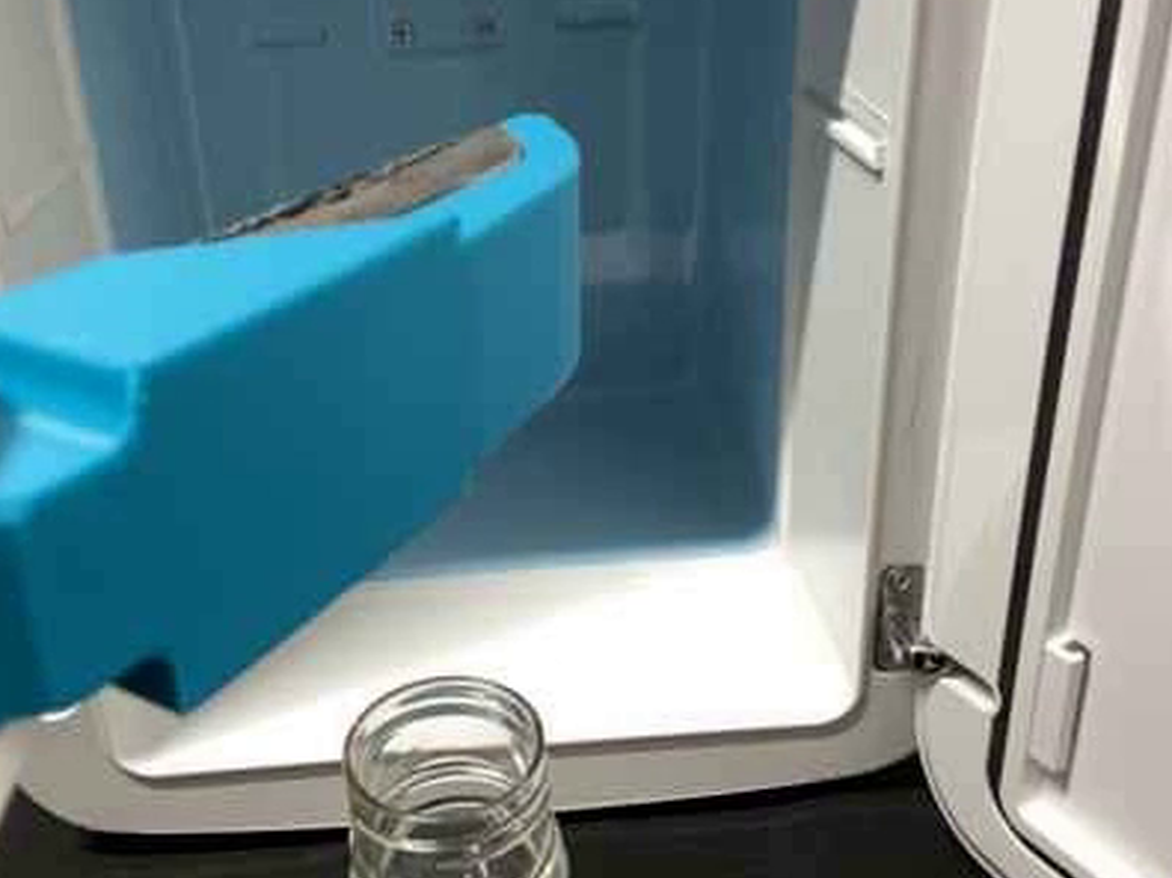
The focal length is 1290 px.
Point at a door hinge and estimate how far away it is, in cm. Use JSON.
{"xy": [906, 648], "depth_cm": 34.1}
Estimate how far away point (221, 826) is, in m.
0.38
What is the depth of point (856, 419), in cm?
34.1
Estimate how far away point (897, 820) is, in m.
0.39
